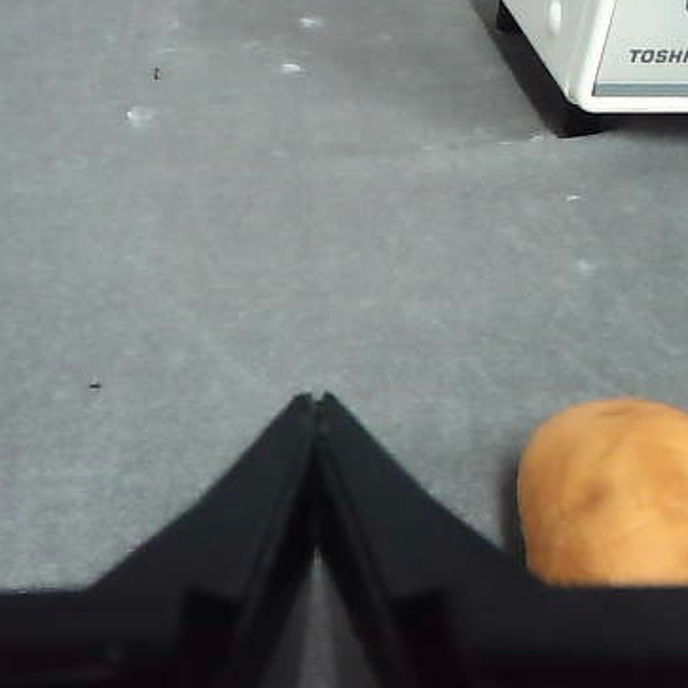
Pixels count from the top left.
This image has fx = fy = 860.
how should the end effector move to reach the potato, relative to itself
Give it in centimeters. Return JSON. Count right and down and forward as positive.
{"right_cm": 7.0, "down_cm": 4.6, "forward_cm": 5.3}

